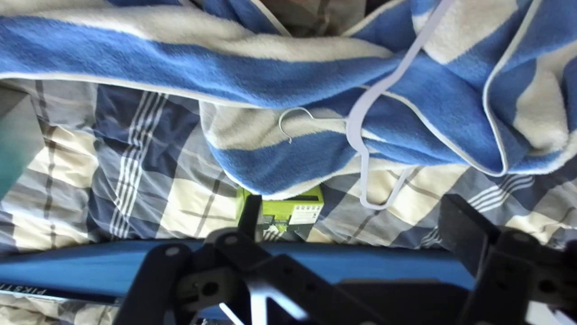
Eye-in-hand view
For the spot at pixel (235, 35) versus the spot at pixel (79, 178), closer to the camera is the spot at pixel (235, 35).
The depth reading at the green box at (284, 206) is 0.520 meters.
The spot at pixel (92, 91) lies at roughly 0.453 meters from the camera.
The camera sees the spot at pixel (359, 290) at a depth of 0.092 meters.
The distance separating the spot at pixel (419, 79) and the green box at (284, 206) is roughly 0.265 meters.
